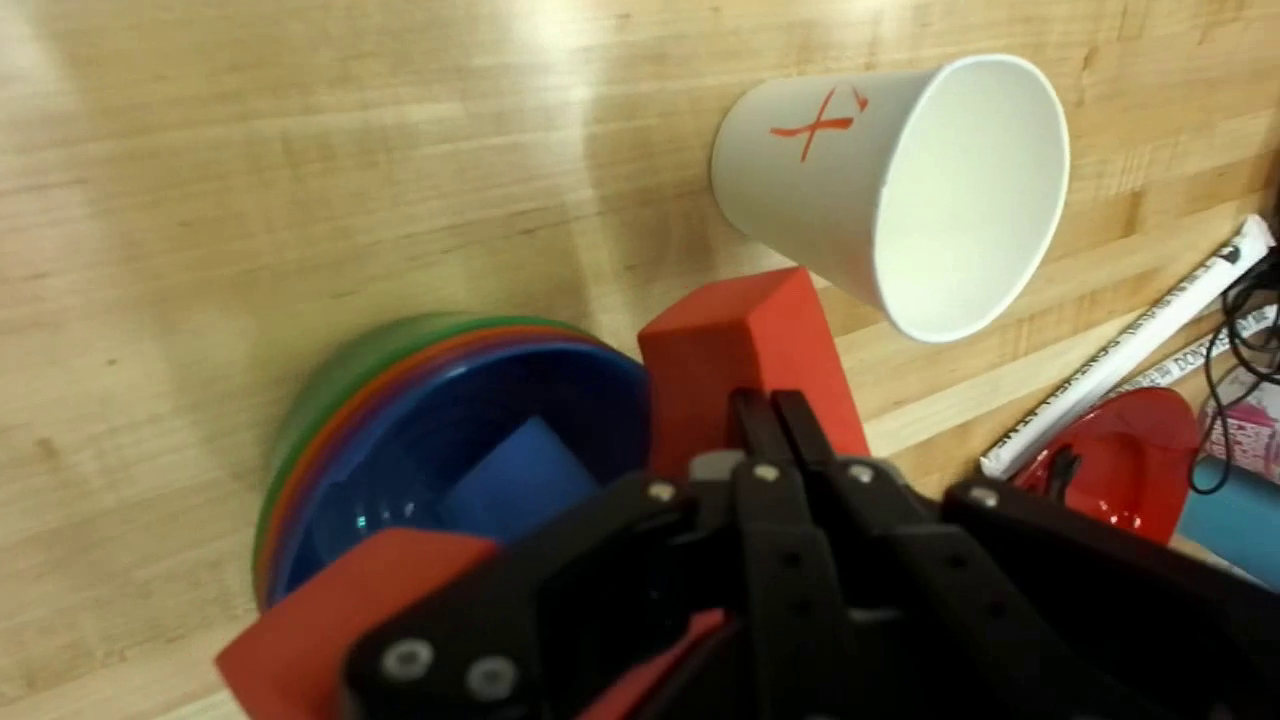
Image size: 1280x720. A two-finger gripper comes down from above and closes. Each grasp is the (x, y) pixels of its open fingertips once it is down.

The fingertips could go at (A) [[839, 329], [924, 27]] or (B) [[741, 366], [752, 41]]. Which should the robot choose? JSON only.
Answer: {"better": "A", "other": "misses"}

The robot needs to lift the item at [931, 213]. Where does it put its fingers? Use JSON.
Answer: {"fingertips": [[838, 325], [934, 34]]}

